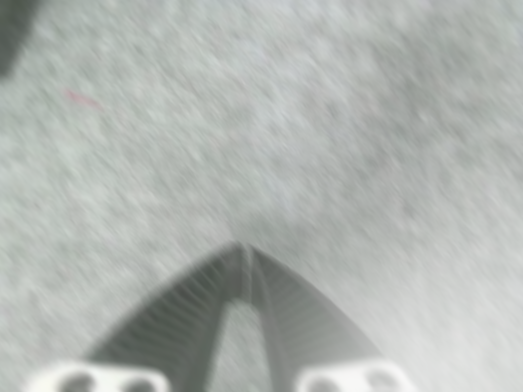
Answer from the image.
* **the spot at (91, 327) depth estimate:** 13.7 cm
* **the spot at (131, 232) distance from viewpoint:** 14.1 cm
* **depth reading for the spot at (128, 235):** 14.1 cm
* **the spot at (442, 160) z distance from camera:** 14.6 cm
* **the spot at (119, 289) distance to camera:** 13.9 cm
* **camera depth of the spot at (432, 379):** 13.7 cm
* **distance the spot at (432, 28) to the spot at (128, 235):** 14.8 cm
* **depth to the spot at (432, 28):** 15.2 cm
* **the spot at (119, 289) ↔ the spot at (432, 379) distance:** 12.1 cm
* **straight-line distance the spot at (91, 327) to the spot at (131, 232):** 3.7 cm
